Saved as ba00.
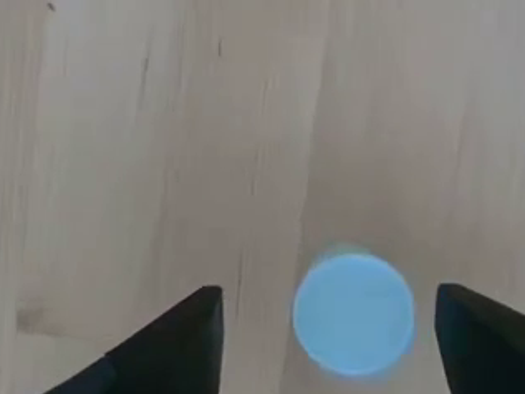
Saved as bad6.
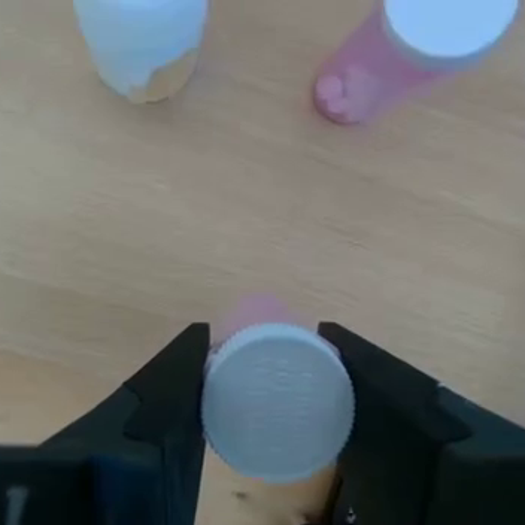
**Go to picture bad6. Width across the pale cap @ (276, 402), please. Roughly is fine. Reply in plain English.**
Close to 25 mm.

